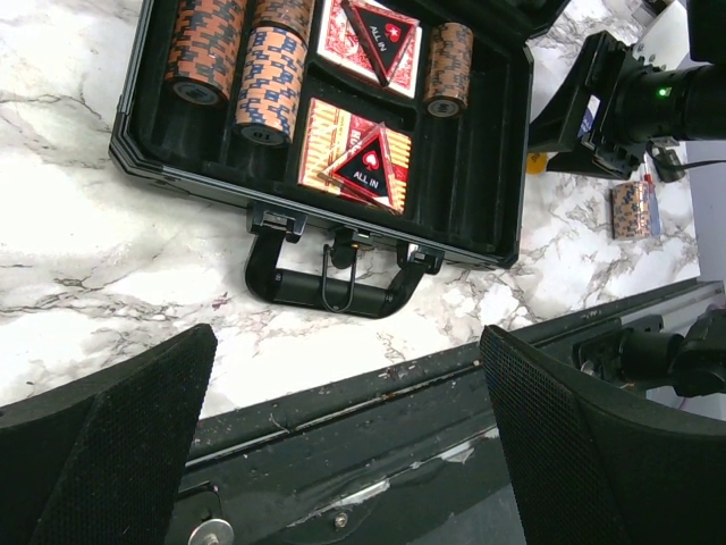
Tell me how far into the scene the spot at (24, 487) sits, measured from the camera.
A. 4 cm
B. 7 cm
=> B
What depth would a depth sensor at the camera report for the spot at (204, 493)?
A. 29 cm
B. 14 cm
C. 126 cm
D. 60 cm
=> A
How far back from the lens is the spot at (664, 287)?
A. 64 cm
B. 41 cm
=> A
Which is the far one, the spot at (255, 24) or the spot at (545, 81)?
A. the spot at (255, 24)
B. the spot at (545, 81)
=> B
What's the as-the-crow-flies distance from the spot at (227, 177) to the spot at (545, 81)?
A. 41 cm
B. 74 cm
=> A
